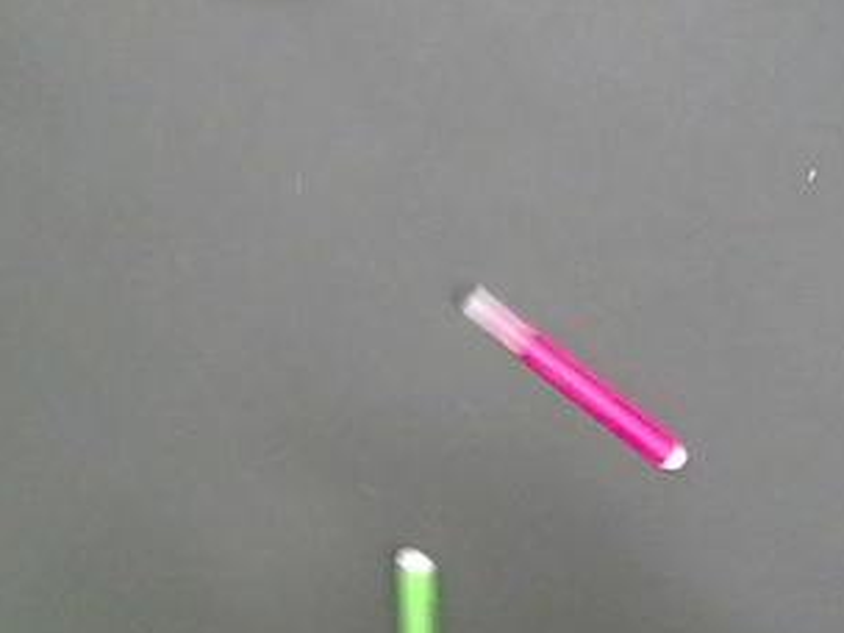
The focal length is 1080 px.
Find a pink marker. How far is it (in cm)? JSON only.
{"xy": [487, 309], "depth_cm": 53.2}
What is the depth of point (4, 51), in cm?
51.6
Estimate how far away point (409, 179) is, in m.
0.521
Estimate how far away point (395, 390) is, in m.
0.546
